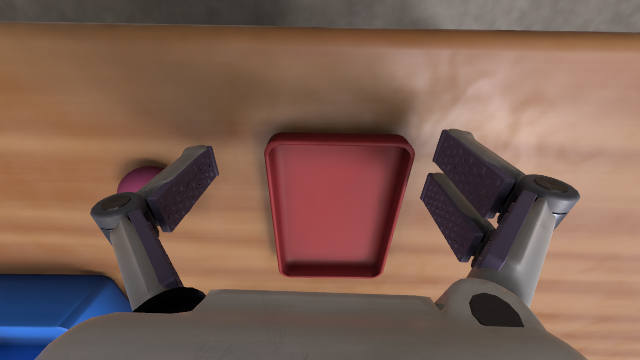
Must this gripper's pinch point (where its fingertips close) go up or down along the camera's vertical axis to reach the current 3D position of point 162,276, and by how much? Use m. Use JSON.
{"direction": "down", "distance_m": 0.034}

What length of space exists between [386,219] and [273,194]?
9.0 centimetres

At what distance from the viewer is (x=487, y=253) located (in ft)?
0.17

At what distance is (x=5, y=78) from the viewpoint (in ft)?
0.42

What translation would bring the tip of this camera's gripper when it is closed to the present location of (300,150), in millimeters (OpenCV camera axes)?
(-14, -10, 21)

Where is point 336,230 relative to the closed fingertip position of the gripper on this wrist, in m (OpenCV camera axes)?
(0.012, 0.052, 0.061)

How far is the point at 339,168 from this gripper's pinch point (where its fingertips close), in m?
0.03

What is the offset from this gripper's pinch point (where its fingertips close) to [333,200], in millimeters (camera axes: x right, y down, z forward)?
(9, 25, 43)

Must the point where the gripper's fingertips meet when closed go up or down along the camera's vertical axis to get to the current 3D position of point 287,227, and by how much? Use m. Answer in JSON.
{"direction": "down", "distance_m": 0.049}

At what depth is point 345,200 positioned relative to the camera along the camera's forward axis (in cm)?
17.4

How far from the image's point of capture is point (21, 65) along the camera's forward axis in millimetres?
126

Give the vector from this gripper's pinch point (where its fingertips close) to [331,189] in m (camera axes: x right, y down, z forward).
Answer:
(0.007, 0.017, 0.038)

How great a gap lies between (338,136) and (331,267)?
127 mm

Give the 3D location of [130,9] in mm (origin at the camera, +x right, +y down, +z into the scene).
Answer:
(-624, -561, 756)

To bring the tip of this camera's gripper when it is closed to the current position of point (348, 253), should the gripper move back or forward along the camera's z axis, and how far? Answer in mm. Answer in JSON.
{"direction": "forward", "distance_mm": 76}

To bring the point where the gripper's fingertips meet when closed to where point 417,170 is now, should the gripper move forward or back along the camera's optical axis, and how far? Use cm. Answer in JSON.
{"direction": "forward", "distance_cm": 3.2}

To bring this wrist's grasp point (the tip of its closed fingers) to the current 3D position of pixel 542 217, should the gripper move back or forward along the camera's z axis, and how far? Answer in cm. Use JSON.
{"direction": "back", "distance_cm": 6.5}

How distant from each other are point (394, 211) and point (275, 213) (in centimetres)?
8.4

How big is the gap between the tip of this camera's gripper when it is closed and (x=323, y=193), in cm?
4.4

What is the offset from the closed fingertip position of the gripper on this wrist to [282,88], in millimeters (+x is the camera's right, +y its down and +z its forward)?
(-23, -43, 2)
